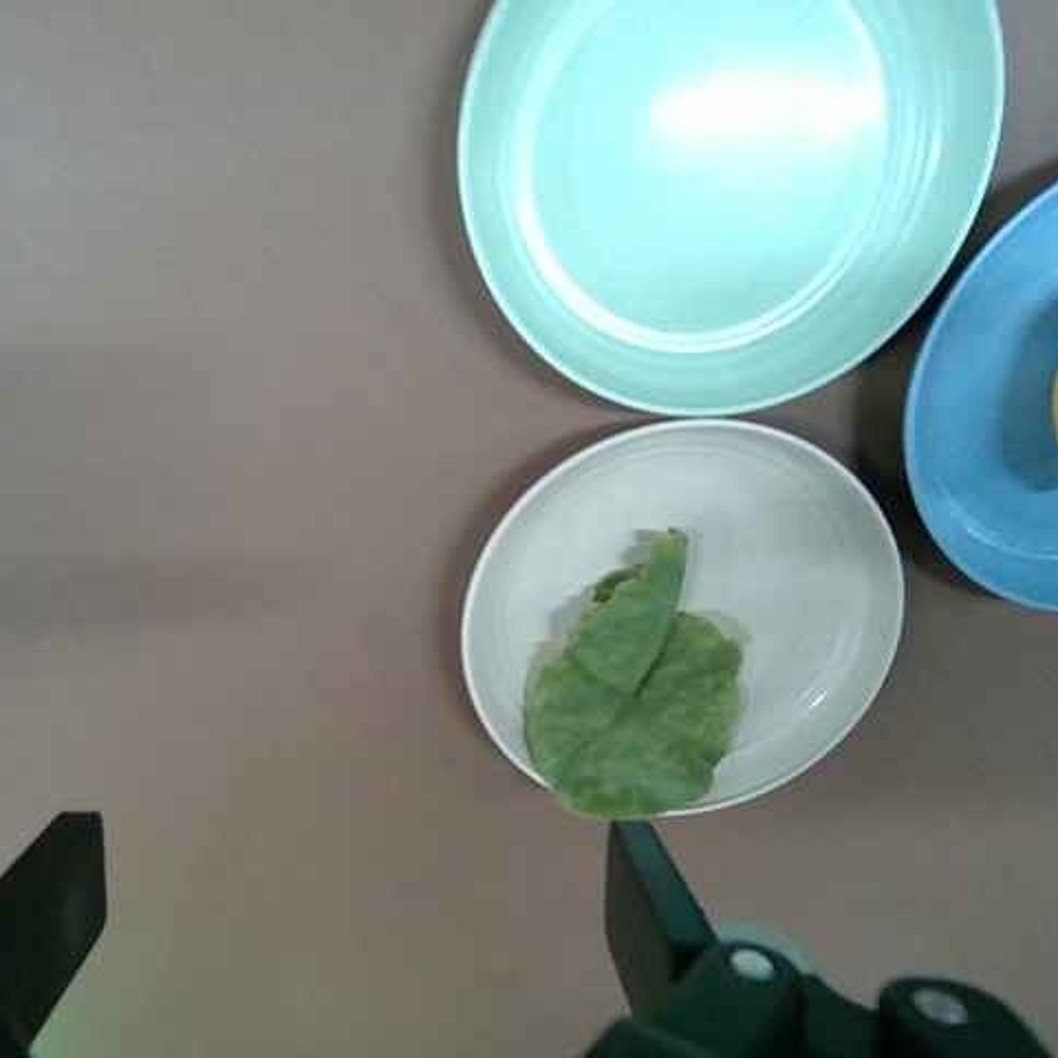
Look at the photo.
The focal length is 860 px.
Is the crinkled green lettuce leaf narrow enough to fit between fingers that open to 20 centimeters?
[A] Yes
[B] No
A
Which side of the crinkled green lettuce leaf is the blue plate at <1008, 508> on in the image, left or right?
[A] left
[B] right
B
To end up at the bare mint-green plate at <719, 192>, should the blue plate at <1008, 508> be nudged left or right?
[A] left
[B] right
A
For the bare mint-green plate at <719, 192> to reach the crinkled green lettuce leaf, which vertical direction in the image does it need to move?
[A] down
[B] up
A
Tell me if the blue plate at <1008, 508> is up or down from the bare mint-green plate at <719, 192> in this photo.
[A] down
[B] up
A
